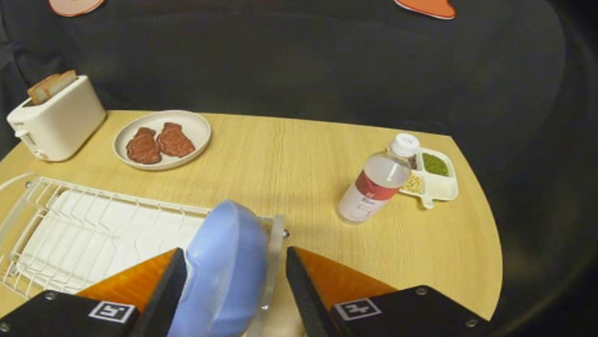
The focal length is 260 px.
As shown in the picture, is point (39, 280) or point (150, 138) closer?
point (39, 280)

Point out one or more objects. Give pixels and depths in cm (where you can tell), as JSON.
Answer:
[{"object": "white divided tray", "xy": [435, 177], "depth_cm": 48.1}, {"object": "white two-slot toaster", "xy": [57, 118], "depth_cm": 33.4}, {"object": "clear plastic bottle", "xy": [376, 183]}, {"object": "light wooden table", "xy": [269, 175], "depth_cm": 45.0}, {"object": "white wire dish rack", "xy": [67, 232]}, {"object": "pale blue round plate", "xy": [221, 280]}]

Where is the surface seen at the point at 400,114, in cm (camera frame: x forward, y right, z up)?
(59.9, 25.4, 14.2)

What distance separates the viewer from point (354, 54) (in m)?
0.490

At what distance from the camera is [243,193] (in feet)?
1.376

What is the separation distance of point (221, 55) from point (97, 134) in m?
0.345

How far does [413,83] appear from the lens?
537 mm

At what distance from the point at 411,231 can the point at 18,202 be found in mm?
657

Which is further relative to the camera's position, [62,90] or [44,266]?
[62,90]

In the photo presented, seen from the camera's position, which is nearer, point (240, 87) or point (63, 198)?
point (63, 198)

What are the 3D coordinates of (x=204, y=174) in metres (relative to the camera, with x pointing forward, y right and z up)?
(0.431, -0.160, -0.013)

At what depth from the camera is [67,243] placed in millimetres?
281

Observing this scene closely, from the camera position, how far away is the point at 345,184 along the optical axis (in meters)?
0.461

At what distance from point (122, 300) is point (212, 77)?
556 mm

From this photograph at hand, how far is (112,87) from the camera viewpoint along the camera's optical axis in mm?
535

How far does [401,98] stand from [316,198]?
34.8 centimetres

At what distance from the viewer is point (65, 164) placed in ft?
1.280

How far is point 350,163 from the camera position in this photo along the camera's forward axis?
495 mm
